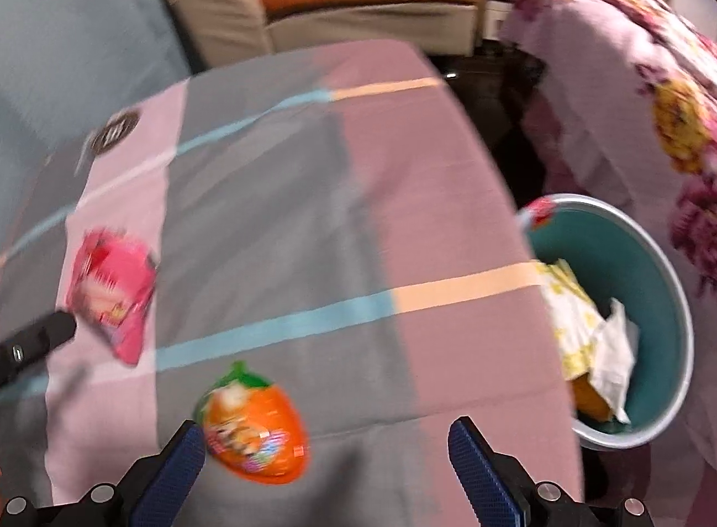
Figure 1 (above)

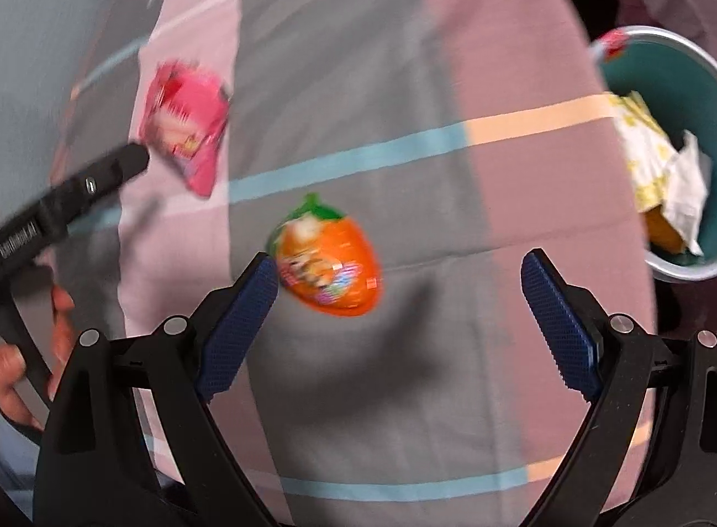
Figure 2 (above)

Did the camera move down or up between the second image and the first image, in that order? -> up
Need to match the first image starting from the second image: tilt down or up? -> up
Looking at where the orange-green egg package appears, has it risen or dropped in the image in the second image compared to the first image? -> risen
